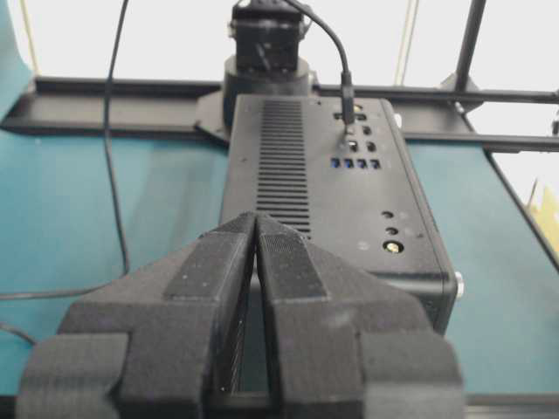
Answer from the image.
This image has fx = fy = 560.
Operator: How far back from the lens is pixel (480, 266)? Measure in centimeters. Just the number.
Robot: 55.1
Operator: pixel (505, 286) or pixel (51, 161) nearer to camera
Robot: pixel (505, 286)
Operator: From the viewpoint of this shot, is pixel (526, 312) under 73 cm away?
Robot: Yes
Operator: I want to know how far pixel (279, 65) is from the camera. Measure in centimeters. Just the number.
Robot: 71.0
